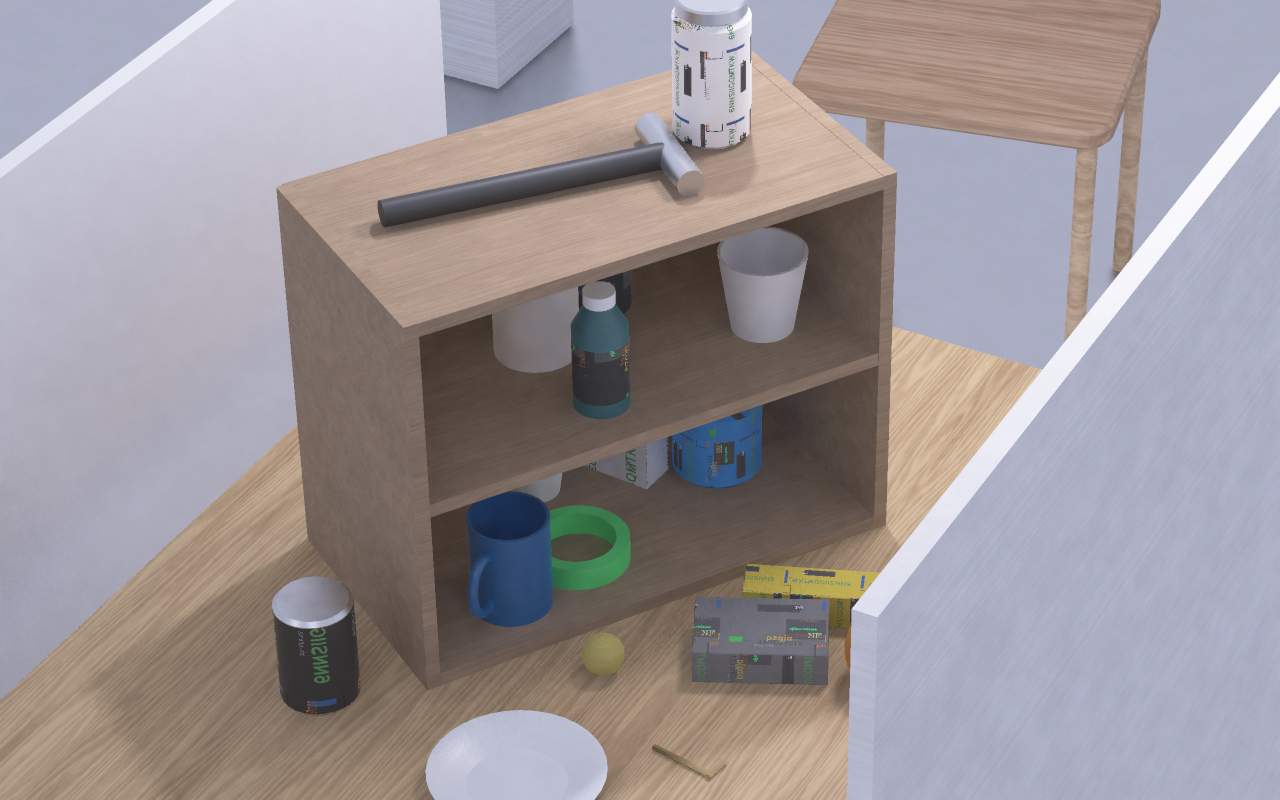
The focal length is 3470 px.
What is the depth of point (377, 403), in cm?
308.7
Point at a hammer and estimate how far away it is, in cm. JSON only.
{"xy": [555, 178], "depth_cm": 312.7}
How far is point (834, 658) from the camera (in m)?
3.23
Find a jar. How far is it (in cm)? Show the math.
Location: (711, 72)
Opposite edges: (672, 75), (750, 75)
Size in pixels = 750 - 672 = 78 px
Real size ~ 7.1 cm
Distance = focal length * real size / size in pixels = 3470 * 7.1 / 78 = 315.9 cm
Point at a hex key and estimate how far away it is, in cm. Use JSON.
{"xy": [689, 763], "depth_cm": 310.5}
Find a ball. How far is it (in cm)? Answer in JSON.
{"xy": [603, 653], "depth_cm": 319.0}
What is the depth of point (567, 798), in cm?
306.7
